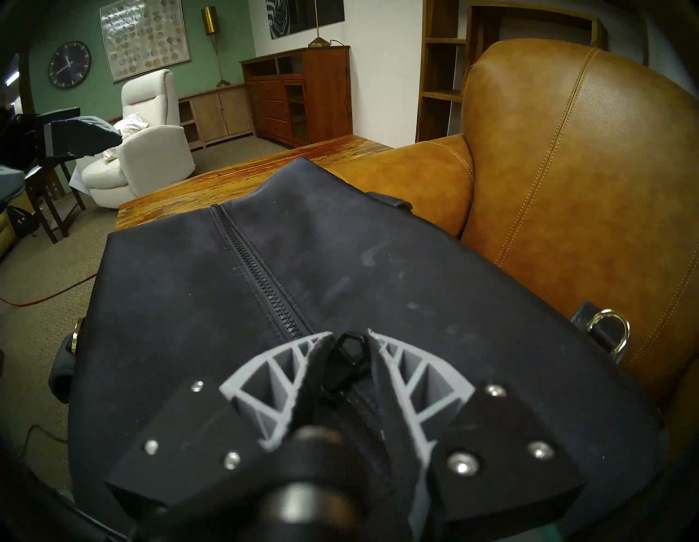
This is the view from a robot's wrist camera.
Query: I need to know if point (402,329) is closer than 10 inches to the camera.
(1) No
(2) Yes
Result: 2
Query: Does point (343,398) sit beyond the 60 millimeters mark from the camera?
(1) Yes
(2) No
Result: 1
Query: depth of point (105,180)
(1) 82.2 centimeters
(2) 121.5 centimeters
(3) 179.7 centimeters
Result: 3
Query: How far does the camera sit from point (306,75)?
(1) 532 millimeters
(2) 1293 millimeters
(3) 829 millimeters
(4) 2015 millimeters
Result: 4
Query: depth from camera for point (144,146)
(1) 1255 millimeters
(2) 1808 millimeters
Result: 2
